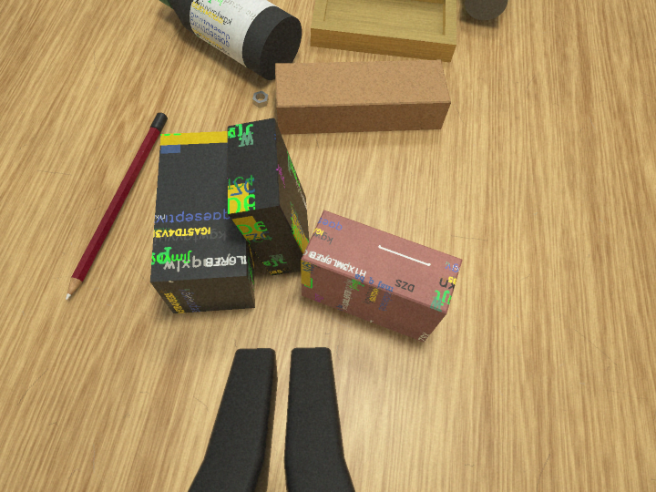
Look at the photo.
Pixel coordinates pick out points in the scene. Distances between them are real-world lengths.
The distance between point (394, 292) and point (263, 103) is 17.4 centimeters.
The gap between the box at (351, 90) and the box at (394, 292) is 8.6 centimeters.
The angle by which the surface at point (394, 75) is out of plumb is 90°.
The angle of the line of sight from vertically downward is 26°.
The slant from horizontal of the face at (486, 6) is 90°.
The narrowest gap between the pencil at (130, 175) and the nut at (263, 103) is 5.7 centimeters.
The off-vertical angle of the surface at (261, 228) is 0°.
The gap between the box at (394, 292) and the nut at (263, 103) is 11.5 centimeters.
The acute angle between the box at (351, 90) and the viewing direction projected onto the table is 81°.
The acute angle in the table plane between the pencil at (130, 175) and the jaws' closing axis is 75°.
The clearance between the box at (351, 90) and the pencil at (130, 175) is 7.2 centimeters.
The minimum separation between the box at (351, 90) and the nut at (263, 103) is 0.6 centimeters.
